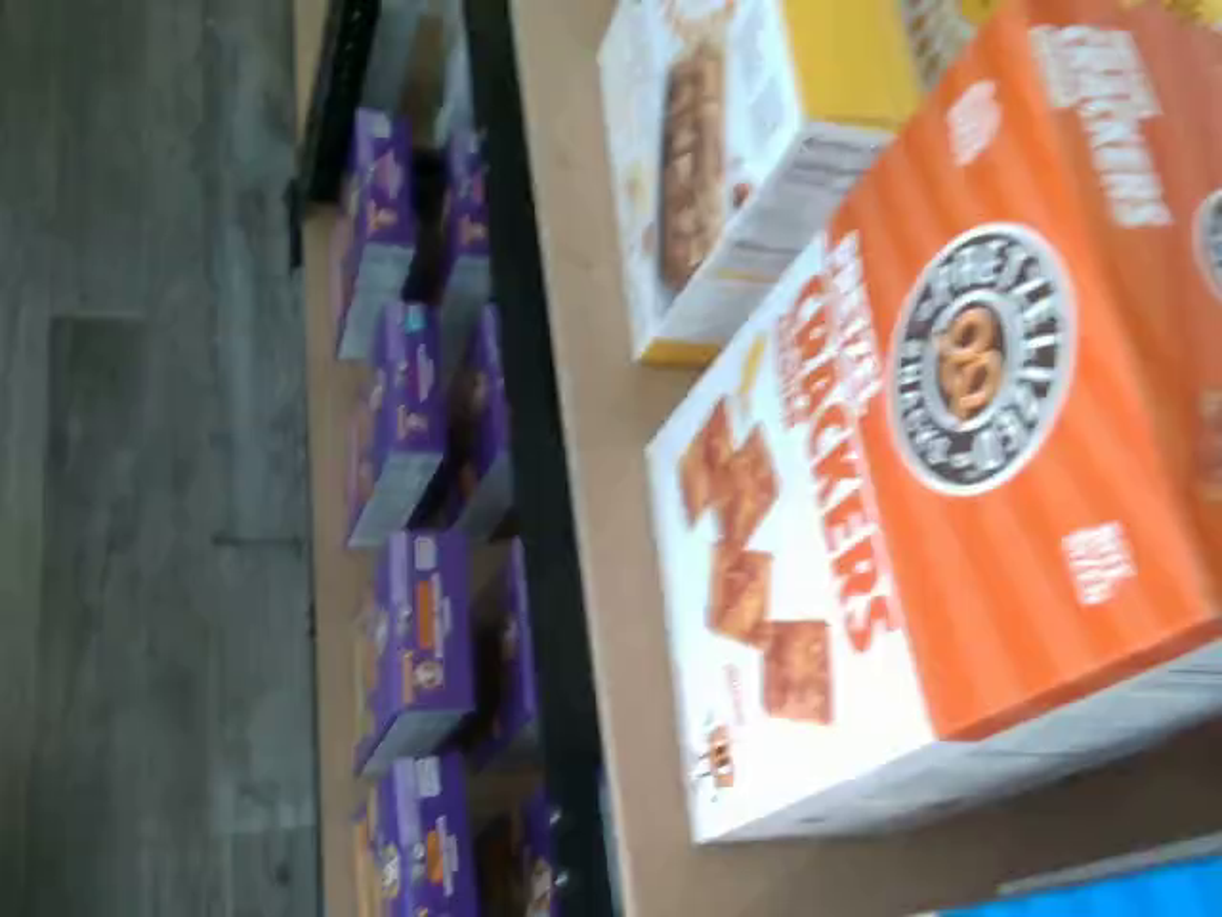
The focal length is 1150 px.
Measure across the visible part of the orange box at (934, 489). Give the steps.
Real span ≈ 18.9 cm
Edge pixels: (934, 90), (934, 810)
Span in pixels = 810 - 90 = 720 px
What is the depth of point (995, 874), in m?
0.386
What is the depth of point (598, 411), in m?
0.418
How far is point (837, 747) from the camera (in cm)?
28.5
